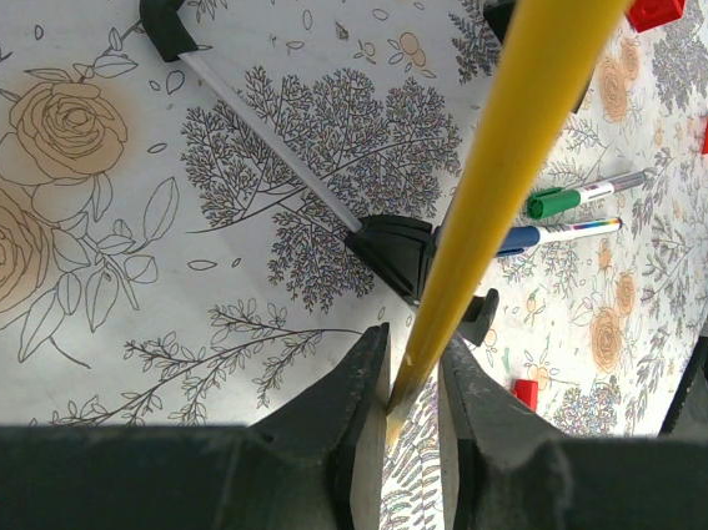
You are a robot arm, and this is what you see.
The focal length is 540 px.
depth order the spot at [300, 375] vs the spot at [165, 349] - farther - the spot at [300, 375]
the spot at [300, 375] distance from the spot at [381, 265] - 52 millimetres
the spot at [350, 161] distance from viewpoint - 213 millimetres
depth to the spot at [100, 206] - 159 millimetres
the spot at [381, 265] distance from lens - 211 millimetres
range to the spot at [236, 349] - 180 millimetres
